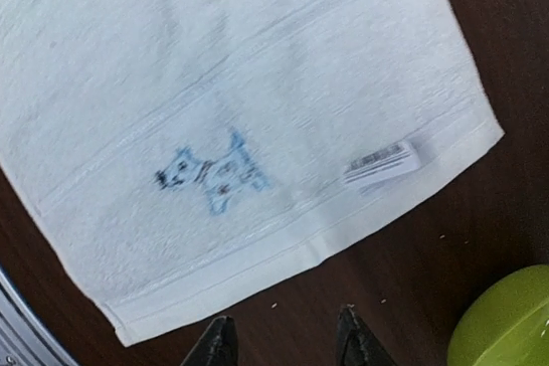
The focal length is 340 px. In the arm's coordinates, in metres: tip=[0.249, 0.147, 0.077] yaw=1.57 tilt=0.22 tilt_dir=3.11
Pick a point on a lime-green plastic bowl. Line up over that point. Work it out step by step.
Lime-green plastic bowl: at (526, 336)
Spot straight below the gripper: (286, 237)
Offset right in the image ≈ 0.163 m
Offset up in the image ≈ -0.090 m
Image right, in the arm's axes = (cos(yaw), sin(yaw)) = (cos(1.57), sin(1.57)) = (0.001, 1.000)
Image up, in the arm's axes = (-sin(yaw), cos(yaw)) = (-1.000, 0.001)
Move = offset right × image right + offset up × image up = 0.163 × (0.001, 1.000) + (-0.090) × (-1.000, 0.001) = (0.090, 0.163) m
Target = tip + move = (0.249, 0.147) + (0.090, 0.163) = (0.339, 0.310) m
Length of the move = √(0.090² + 0.163²) = 0.186 m
Lined up already (within 0.02 m)? 0.186 ≥ 0.02, so no
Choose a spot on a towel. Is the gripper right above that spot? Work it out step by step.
Towel: at (215, 97)
Spot straight below the gripper: (286, 237)
Offset right in the image ≈ -0.029 m
Offset up in the image ≈ 0.066 m
Image right, in the arm's axes = (cos(yaw), sin(yaw)) = (cos(1.57), sin(1.57)) = (0.001, 1.000)
Image up, in the arm's axes = (-sin(yaw), cos(yaw)) = (-1.000, 0.001)
Move = offset right × image right + offset up × image up = -0.029 × (0.001, 1.000) + 0.066 × (-1.000, 0.001) = (-0.066, -0.029) m
Target = tip + move = (0.249, 0.147) + (-0.066, -0.029) = (0.183, 0.118) m
Length of the move = √((-0.066)² + (-0.029)²) = 0.072 m
Lined up (within 0.02 m)? 0.072 ≥ 0.02, so no
